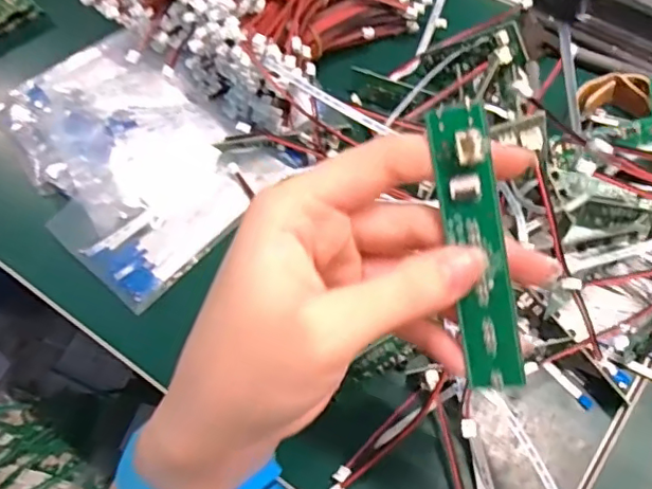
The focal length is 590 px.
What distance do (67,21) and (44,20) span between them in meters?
0.014

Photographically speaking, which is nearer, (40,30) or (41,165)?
(41,165)

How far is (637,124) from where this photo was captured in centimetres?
31.1

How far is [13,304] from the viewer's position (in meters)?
0.709

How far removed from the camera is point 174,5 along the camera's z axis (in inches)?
14.73

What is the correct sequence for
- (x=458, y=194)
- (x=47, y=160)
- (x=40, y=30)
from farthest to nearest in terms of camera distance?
(x=40, y=30) → (x=47, y=160) → (x=458, y=194)

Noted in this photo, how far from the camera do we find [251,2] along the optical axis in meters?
0.341

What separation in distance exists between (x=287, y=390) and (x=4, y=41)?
1.372 ft

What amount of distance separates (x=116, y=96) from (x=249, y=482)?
0.866ft

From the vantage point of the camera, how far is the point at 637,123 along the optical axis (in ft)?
1.020

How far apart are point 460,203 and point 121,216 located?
0.251 meters

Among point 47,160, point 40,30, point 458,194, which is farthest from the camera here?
point 40,30

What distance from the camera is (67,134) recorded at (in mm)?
380

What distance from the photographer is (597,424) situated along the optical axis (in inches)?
10.85

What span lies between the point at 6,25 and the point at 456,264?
1.410ft

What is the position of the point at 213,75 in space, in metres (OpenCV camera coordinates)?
(-0.067, -0.105, 0.393)

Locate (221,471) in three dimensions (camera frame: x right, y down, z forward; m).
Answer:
(-0.031, 0.072, 0.192)

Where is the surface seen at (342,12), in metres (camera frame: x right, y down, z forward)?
(0.014, -0.149, 0.393)

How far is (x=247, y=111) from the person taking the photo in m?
0.393

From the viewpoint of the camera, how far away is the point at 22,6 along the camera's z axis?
0.472 meters

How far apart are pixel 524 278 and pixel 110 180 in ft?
0.911

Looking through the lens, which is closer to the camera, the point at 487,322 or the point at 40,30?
the point at 487,322
